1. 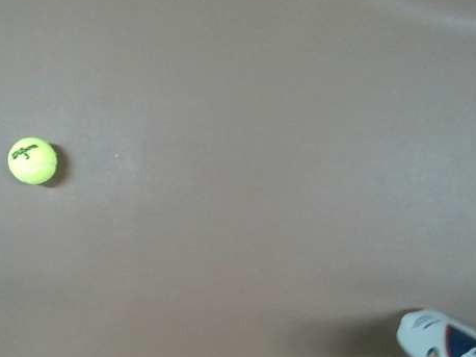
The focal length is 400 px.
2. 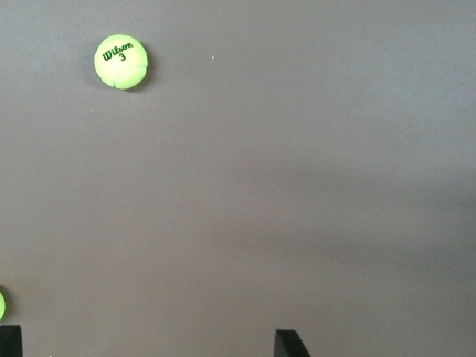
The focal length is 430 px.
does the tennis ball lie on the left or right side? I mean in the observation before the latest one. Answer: Left
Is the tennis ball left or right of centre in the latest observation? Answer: Left
